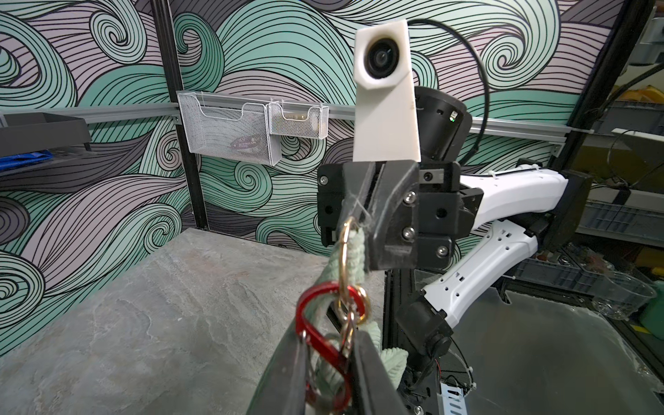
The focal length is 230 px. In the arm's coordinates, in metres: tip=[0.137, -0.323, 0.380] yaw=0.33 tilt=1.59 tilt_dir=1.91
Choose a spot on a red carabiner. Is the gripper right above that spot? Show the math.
Red carabiner: at (315, 323)
Spot straight below the gripper: (328, 343)
Gap right in the picture ≈ -0.005 m
Gap up in the picture ≈ -0.002 m
Picture right, in the arm's axes = (cos(yaw), sin(yaw)) = (cos(0.33), sin(0.33)) = (0.946, 0.324)
Picture up, in the arm's axes = (-sin(yaw), cos(yaw)) = (-0.324, 0.946)
Move = gap right · picture right + gap up · picture up = -0.005 · (0.946, 0.324) + (-0.002) · (-0.324, 0.946) = (-0.004, -0.004) m
Goal = tip + move = (0.137, -0.323) + (-0.004, -0.004) = (0.133, -0.327) m
Length of the move = √((-0.004)² + (-0.004)²) = 0.006 m
Lined up (within 0.02 m)? 0.006 < 0.02, so yes
